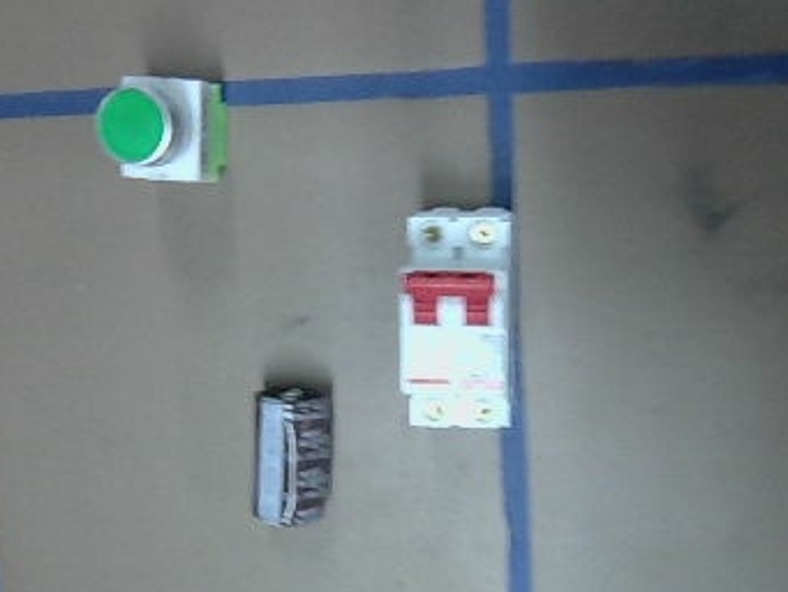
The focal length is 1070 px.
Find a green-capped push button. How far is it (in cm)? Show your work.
Pixel: (132, 123)
Endpoints: (135, 89), (135, 163)
Span in the image = 163 - 89 = 74 px
Actual span: about 2.4 cm
Distance = focal length * actual span / span in the image = 1070 * 2.4 / 74 = 34.7 cm
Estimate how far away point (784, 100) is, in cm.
39.2
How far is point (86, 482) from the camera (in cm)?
46.3
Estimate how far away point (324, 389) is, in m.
0.44
